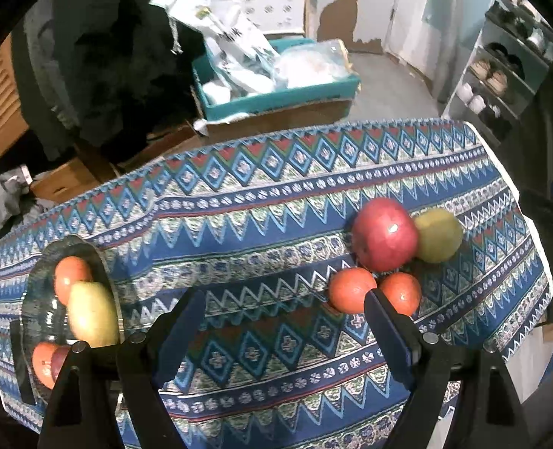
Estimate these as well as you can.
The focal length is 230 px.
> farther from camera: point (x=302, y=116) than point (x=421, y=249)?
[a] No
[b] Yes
b
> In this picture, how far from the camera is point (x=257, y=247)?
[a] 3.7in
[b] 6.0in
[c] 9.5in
c
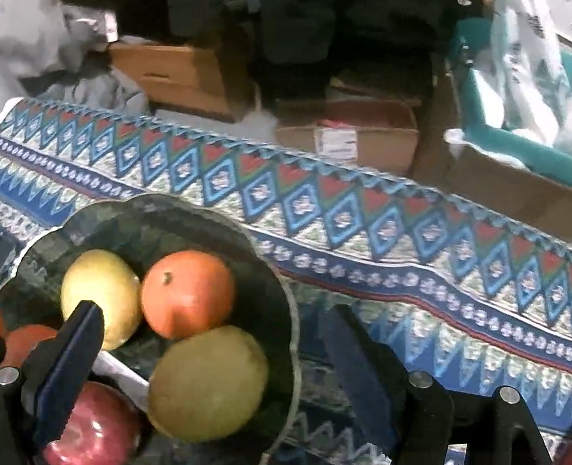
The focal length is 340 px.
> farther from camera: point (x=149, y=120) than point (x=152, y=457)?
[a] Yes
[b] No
a
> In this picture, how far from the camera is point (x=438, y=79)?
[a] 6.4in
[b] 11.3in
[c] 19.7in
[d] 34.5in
c
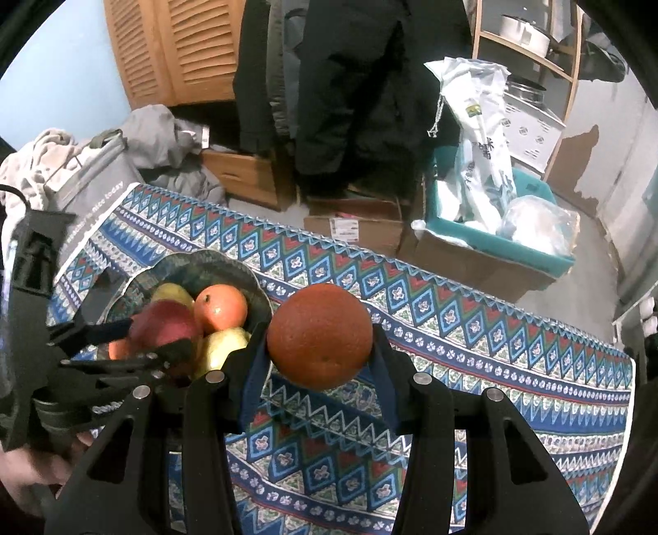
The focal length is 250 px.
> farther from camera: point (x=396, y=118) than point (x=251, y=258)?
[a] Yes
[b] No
a
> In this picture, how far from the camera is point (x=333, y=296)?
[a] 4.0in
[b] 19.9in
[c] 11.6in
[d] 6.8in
a
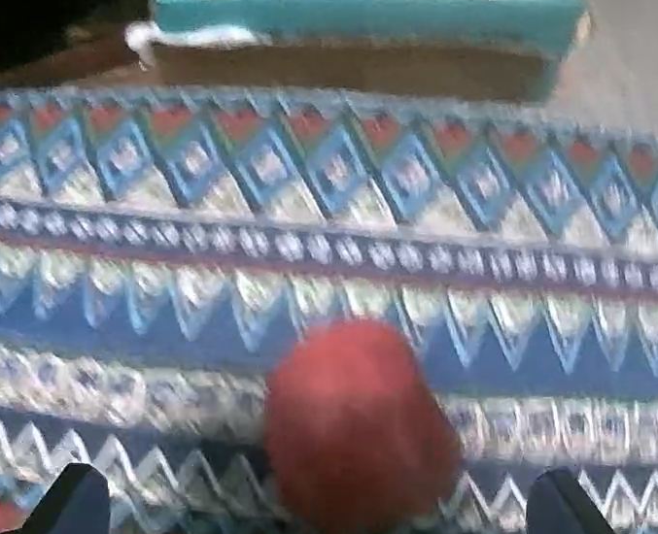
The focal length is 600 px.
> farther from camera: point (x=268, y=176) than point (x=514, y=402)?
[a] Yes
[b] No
a
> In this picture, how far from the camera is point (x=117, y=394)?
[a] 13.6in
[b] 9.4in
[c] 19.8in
b
